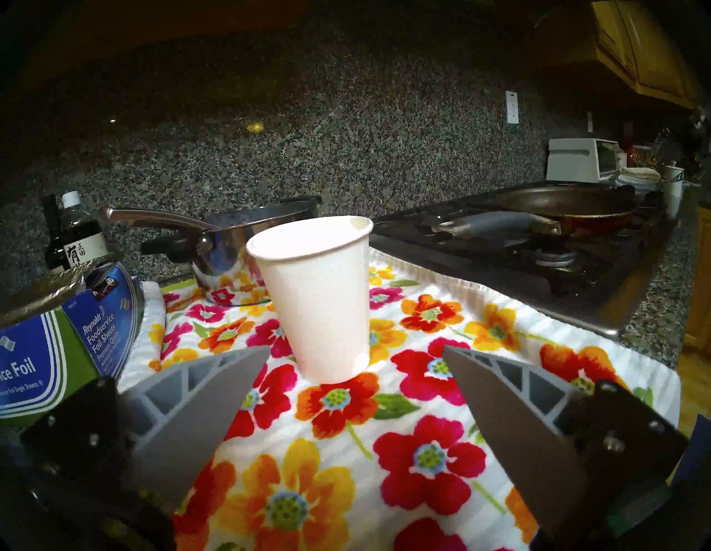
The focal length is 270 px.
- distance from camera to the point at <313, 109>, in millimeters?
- ~557 mm
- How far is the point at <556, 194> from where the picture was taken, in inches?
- ~17 in
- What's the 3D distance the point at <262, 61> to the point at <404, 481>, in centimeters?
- ~67 cm
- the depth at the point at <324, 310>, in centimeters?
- ~16 cm
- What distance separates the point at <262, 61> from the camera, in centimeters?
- ~48 cm
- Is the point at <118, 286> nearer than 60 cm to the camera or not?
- yes
